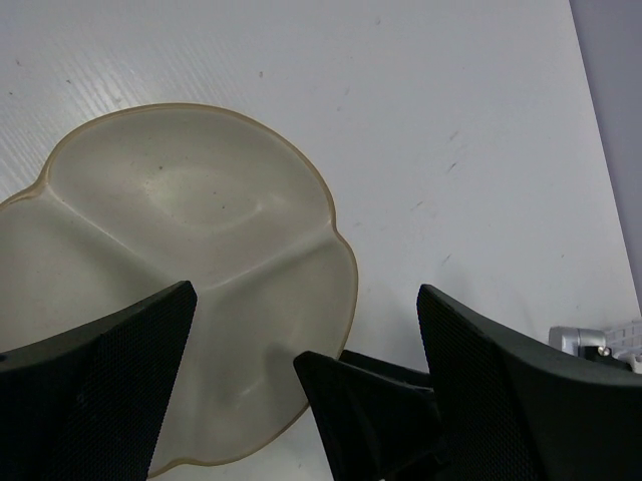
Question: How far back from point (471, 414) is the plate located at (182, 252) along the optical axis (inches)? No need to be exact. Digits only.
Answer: 6

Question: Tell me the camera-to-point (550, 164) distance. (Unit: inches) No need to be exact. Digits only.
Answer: 18

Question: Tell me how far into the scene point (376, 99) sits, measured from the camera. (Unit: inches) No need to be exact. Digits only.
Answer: 12

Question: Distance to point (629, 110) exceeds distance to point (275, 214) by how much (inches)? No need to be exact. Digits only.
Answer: 8

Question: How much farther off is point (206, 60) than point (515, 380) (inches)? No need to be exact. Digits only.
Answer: 7

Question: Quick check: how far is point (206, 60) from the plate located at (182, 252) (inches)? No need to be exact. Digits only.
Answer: 5

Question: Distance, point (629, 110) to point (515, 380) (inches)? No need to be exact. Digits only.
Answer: 22

